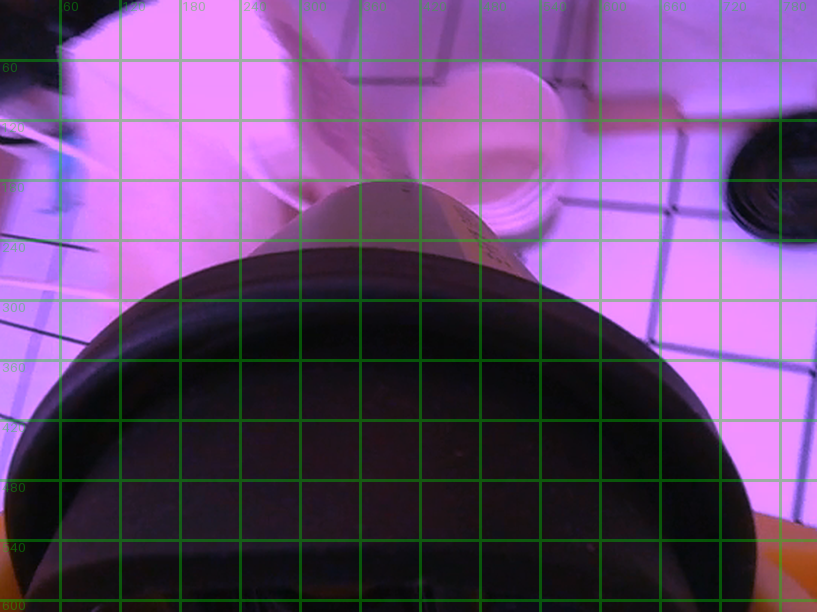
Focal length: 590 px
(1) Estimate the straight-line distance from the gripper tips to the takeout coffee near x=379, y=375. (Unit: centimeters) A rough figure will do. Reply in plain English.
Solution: Something like 5 cm.
